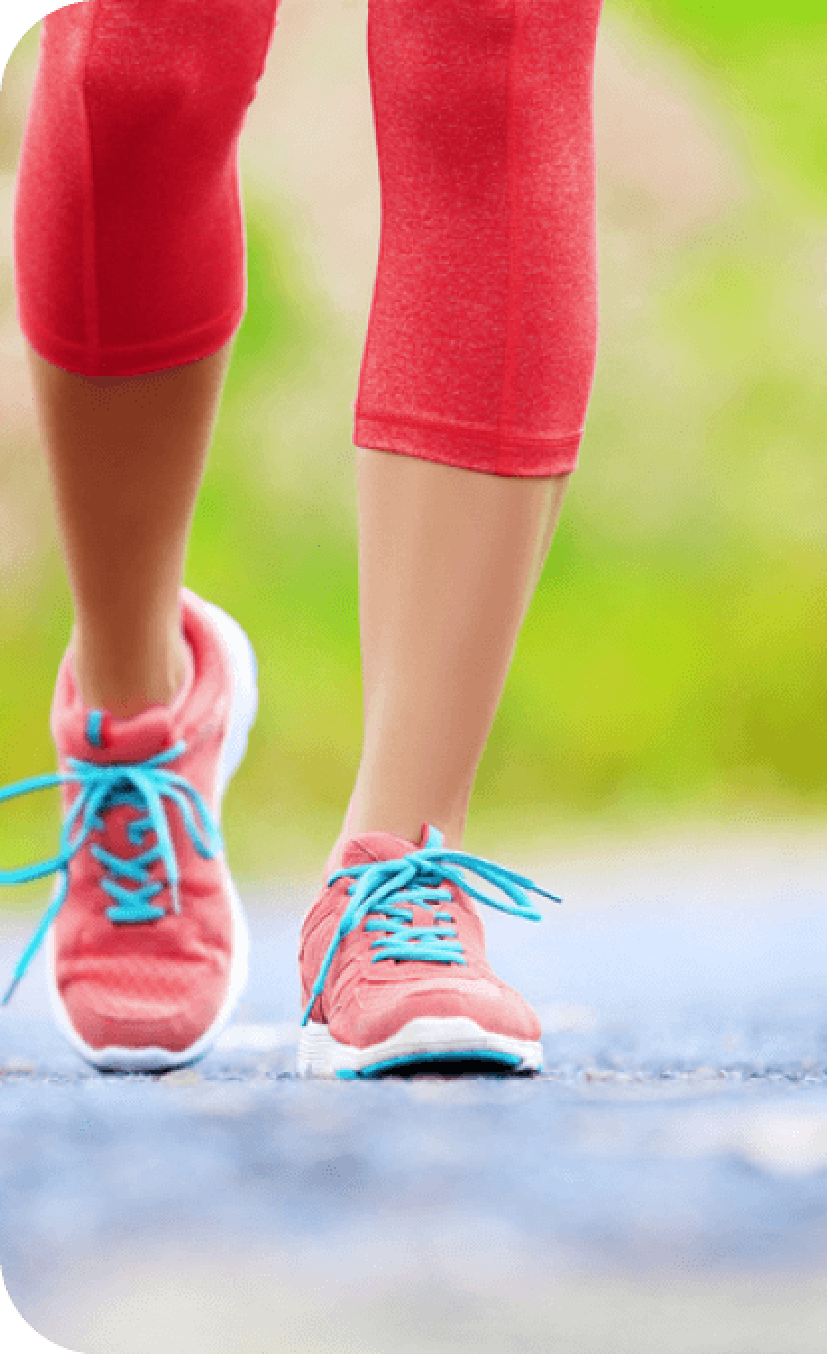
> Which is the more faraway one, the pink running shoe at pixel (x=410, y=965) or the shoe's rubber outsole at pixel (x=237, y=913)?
The shoe's rubber outsole
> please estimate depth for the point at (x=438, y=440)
Approximately 100.7 centimeters
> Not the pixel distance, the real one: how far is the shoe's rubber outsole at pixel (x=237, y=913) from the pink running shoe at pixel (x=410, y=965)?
Approximately 25.2 centimeters
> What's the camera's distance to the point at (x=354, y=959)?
Approximately 98.8 centimeters
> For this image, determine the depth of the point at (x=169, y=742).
Approximately 115.8 centimeters
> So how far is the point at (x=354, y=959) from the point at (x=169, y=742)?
Approximately 21.7 centimeters
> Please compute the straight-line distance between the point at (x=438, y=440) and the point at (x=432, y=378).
Approximately 2.8 centimeters
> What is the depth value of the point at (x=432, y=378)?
Approximately 101.0 centimeters
